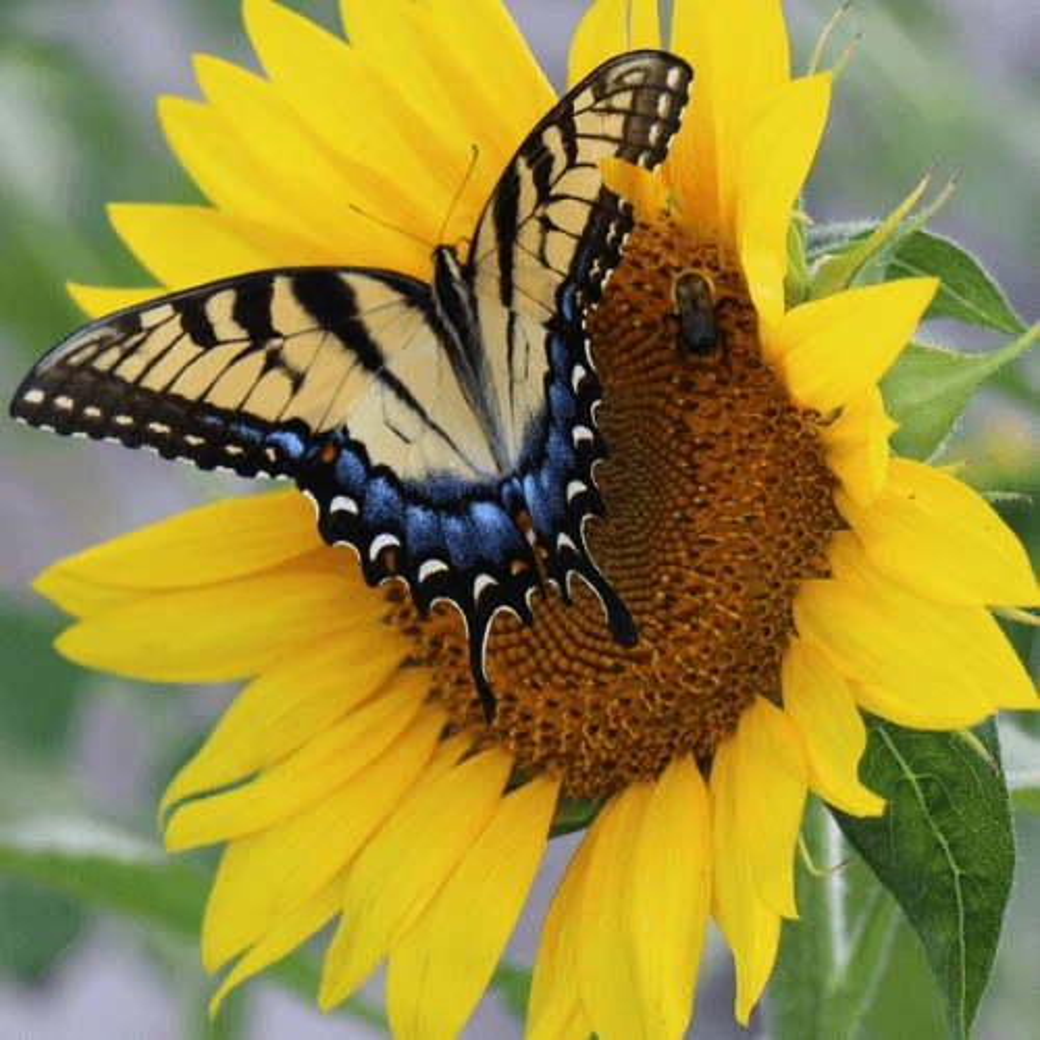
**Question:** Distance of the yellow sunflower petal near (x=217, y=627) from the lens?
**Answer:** 0.399 m

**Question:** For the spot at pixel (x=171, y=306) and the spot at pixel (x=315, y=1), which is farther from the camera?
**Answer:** the spot at pixel (x=315, y=1)

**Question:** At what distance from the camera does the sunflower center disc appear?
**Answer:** 0.380 m

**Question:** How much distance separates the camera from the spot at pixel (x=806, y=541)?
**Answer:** 0.363 m

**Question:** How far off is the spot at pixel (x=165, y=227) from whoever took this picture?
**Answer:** 0.397 m

